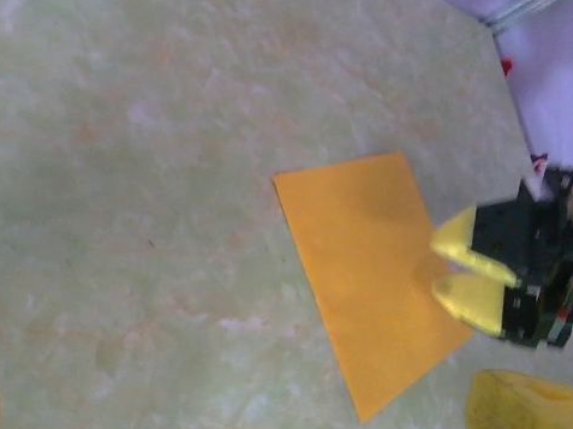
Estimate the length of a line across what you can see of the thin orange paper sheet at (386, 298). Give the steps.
True size: about 19.5 cm
Opposite edges: (337, 164), (416, 378)
Size in the image = sqrt((416 - 337)^2 + (378 - 164)^2) = 228 px
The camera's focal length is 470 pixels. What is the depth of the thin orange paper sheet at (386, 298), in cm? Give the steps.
Distance from the camera = focal length * true size / size in the image = 470 * 19.5 / 228 = 40.2 cm
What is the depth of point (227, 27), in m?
0.40
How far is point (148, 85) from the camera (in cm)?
32.8
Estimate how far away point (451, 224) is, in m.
0.34
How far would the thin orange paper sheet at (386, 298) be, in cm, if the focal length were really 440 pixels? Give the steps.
Distance from the camera = focal length * true size / size in the image = 440 * 19.5 / 228 = 37.6 cm
